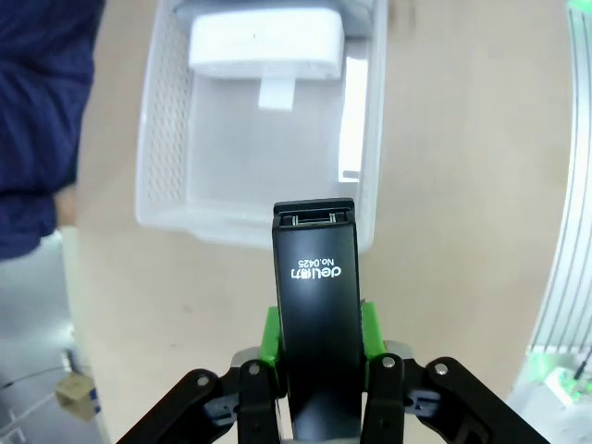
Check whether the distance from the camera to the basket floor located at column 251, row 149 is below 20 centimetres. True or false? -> false
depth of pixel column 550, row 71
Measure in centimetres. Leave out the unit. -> 26
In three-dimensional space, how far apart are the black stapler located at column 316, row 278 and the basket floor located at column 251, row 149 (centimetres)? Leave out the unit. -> 25
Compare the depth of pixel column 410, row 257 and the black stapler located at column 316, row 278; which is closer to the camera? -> black stapler located at column 316, row 278
